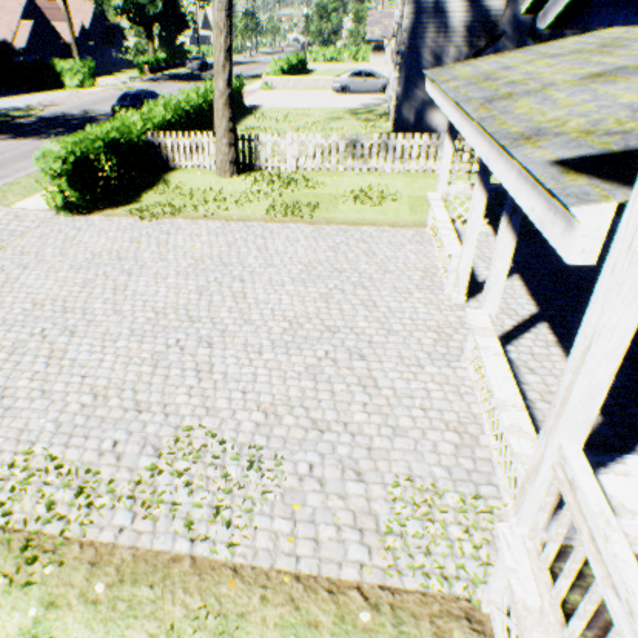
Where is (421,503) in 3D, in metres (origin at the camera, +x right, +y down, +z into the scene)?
(1.10, 2.04, 5.47)

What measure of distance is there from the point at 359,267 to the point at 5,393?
7.27 metres

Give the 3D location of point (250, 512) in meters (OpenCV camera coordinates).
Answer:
(-0.76, 2.12, 5.18)

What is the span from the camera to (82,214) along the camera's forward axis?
13.8 meters

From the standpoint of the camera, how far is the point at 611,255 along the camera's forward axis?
9.75ft

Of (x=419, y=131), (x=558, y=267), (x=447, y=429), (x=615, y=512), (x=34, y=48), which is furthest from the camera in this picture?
(x=34, y=48)

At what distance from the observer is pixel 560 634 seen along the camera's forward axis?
323 cm

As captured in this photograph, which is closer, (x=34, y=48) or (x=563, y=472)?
(x=563, y=472)

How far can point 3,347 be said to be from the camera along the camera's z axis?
25.3ft

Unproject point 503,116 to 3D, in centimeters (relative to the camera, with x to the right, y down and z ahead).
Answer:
(198, -221, 591)

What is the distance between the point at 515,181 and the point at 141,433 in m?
5.06

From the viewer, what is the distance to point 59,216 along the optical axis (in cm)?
1361

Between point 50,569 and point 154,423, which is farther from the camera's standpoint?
point 154,423

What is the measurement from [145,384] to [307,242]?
6.30 m

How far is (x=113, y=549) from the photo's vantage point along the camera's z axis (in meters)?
4.66

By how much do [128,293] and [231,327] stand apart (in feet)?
8.47

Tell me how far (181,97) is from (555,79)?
20267 mm

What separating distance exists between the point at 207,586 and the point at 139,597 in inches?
24.9

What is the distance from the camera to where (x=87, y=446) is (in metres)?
5.88

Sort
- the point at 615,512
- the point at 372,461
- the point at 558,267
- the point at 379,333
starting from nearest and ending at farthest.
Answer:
the point at 615,512
the point at 372,461
the point at 379,333
the point at 558,267

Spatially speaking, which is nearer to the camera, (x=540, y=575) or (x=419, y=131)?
(x=540, y=575)

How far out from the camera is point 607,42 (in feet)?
31.8

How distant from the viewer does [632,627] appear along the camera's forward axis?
2555 millimetres
